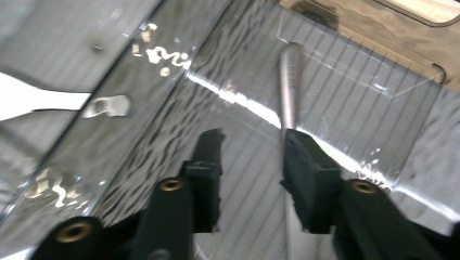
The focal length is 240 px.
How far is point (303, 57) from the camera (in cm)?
18.9
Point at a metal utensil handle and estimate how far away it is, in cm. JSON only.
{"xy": [291, 81], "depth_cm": 18.5}
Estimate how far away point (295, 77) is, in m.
0.185
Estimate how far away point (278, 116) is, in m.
0.182
